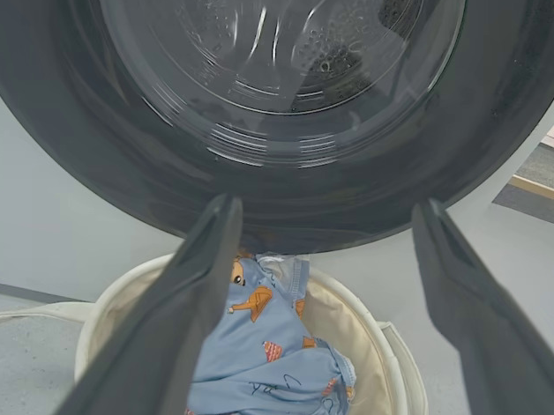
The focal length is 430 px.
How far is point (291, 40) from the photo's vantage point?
1.303 feet

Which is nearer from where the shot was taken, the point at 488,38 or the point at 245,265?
the point at 488,38

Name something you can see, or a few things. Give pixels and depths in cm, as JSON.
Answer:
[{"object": "basket", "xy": [386, 348], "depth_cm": 48.6}, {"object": "door", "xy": [272, 32], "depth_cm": 39.3}, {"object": "clothes", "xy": [258, 374], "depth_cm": 41.8}]

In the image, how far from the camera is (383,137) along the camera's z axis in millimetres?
414

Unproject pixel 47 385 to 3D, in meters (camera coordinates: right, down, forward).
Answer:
(-0.273, 0.213, 0.580)

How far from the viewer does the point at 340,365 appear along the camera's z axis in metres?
0.457

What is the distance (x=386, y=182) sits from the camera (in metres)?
0.434

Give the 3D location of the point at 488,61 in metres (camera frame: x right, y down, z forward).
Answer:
(0.182, -0.126, 0.343)

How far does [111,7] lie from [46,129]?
0.121 metres

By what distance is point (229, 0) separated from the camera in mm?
373

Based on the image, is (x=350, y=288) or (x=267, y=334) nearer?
(x=267, y=334)

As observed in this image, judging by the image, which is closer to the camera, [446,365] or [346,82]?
[346,82]

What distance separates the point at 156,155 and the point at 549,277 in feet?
3.349

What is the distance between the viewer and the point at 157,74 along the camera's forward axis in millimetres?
408

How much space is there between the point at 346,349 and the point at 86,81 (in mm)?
400

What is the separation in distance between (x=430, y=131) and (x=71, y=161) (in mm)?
332

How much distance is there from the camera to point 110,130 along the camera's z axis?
0.403 m

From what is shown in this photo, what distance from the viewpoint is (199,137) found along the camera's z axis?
43.8 centimetres
